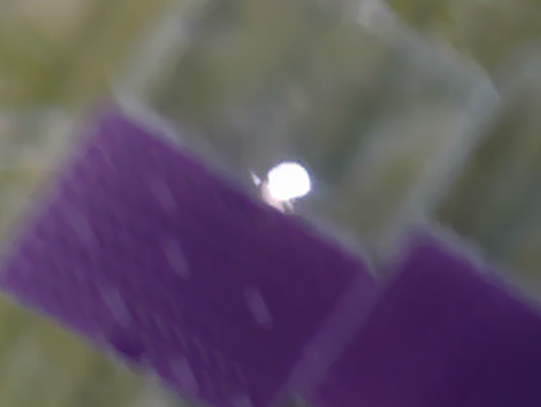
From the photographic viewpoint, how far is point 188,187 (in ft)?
1.019

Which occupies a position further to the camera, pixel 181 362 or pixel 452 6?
pixel 452 6

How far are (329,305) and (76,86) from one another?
0.455 feet

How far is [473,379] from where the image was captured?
0.307 m

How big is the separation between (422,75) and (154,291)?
14.0 cm

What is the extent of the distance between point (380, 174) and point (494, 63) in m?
0.065

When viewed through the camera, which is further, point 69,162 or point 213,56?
point 213,56

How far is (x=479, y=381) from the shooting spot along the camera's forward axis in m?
0.306

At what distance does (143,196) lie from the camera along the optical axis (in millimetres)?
311

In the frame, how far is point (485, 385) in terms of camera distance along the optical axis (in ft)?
1.005

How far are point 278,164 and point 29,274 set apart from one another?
0.352 ft

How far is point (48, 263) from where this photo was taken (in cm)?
31.2

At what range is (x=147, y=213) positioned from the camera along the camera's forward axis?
12.23 inches

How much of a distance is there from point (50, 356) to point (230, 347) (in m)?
0.089

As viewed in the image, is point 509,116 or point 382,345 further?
point 509,116

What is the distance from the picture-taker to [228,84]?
0.353 m

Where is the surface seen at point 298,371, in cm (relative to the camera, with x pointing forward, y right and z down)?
(30.9, 1.0, 6.1)

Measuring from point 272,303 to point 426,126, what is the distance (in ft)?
0.334

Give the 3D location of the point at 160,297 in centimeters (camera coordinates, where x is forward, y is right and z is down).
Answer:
(31.1, -4.0, 3.4)

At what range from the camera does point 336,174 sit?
35.2cm

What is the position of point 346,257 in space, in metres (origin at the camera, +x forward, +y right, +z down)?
(0.310, 0.028, 0.020)
